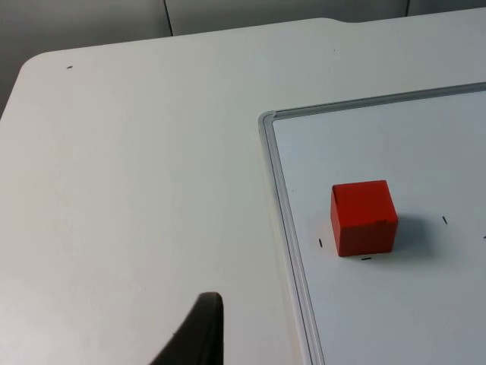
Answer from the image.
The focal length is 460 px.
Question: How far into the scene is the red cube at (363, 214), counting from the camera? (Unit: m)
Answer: 0.413m

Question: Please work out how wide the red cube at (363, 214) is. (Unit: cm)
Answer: 6.2cm

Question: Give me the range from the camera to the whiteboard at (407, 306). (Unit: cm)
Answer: 41.0cm

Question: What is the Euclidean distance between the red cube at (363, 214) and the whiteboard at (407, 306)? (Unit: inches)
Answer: 3.5in

